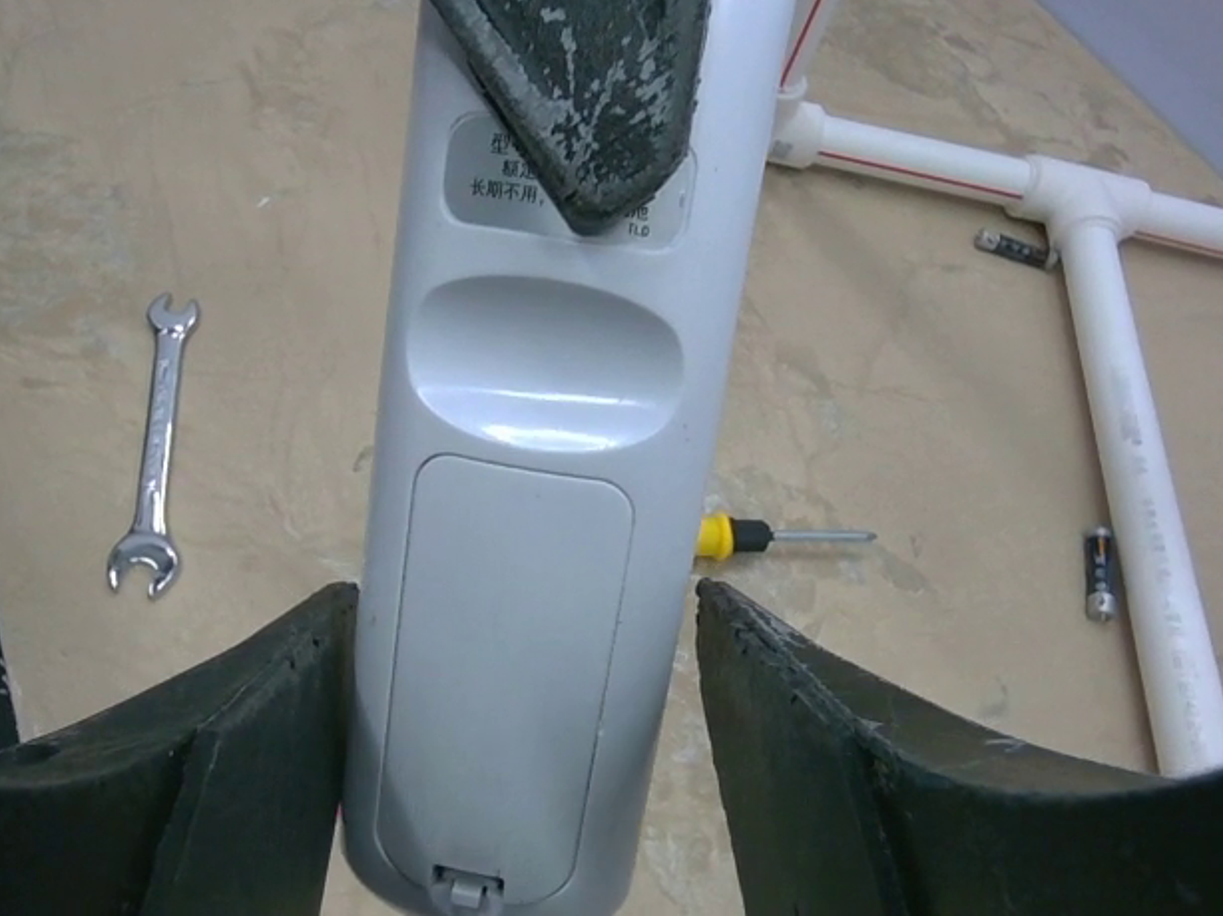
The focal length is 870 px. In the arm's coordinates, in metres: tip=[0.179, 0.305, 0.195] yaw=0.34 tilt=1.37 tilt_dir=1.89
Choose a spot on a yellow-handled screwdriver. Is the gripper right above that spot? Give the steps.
Yellow-handled screwdriver: at (733, 536)
Going straight down, the gripper lands at: (530, 603)
Gap right in the picture ≈ 0.098 m
Gap up in the picture ≈ 0.095 m
Picture right, in the arm's axes = (cos(yaw), sin(yaw)) = (cos(0.34), sin(0.34)) = (0.943, 0.333)
Picture up, in the arm's axes = (-sin(yaw), cos(yaw)) = (-0.333, 0.943)
Move = gap right × picture right + gap up × picture up = 0.098 × (0.943, 0.333) + 0.095 × (-0.333, 0.943) = (0.061, 0.122) m
Target = tip + move = (0.179, 0.305) + (0.061, 0.122) = (0.240, 0.427) m
Length of the move = √(0.061² + 0.122²) = 0.136 m
Lined up (within 0.02 m)? 0.136 ≥ 0.02, so no
